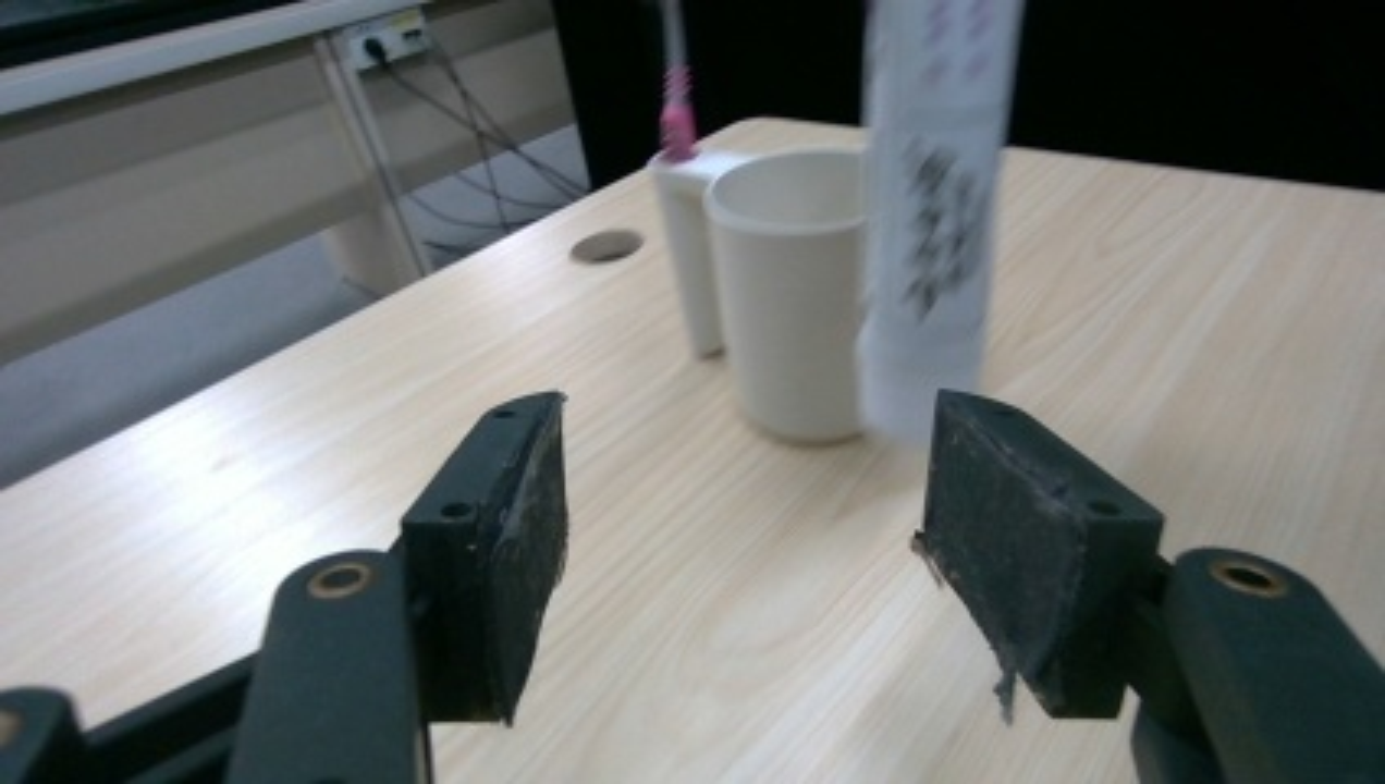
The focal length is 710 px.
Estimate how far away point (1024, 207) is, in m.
0.43
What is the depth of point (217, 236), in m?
1.31
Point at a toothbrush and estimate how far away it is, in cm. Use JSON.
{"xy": [674, 119], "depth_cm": 28.8}
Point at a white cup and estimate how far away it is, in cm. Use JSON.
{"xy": [765, 246], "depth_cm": 23.5}
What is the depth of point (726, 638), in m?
0.22
